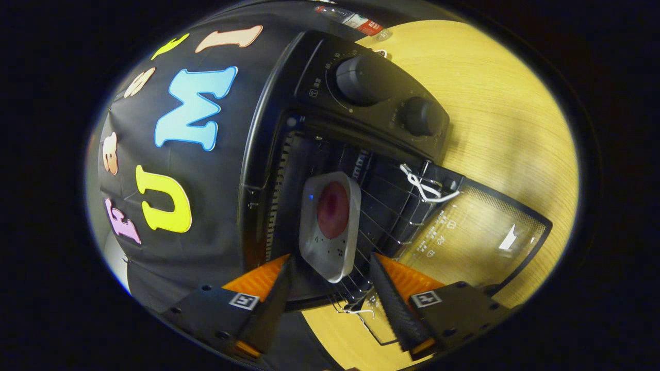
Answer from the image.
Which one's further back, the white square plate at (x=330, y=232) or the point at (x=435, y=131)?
I think the white square plate at (x=330, y=232).
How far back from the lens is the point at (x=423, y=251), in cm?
The camera is 16 centimeters from the point at (x=423, y=251).
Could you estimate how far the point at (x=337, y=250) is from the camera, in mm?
171 millimeters, roughly.
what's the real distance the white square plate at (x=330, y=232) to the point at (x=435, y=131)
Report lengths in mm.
I'd say 164 millimeters.
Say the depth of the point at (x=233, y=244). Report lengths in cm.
Estimated at 52 centimeters.
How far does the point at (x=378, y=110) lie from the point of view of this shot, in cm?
Somewhere near 10 centimeters.
